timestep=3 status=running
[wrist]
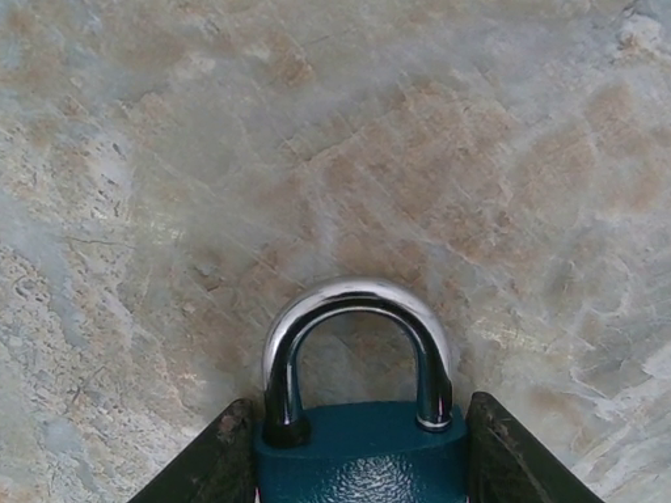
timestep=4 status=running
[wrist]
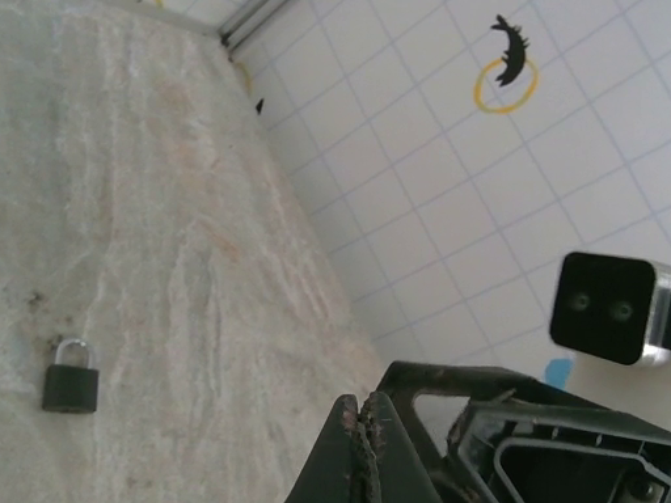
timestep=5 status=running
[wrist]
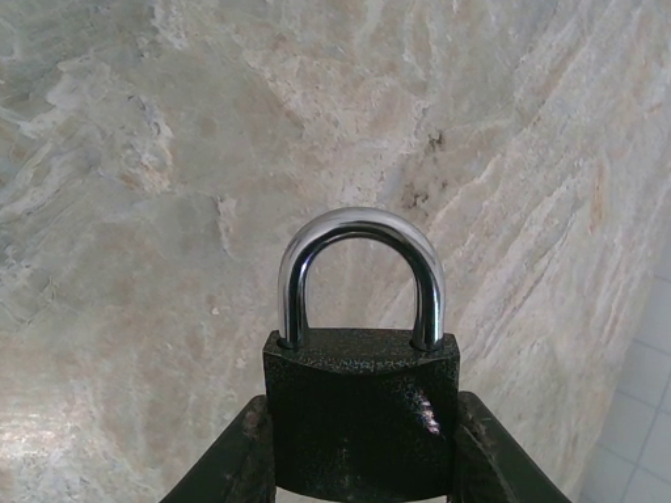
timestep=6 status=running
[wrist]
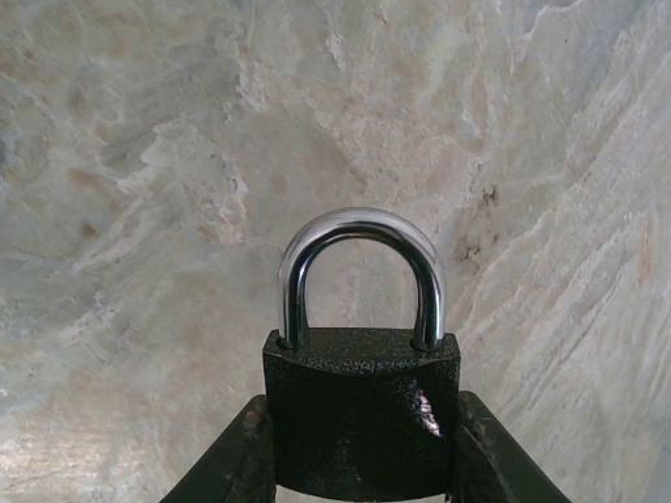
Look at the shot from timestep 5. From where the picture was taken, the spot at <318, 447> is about 0.089 metres away.
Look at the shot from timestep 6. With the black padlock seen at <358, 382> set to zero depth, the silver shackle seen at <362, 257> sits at 0.151 metres.
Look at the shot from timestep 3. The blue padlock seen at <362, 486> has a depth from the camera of 0.085 metres.
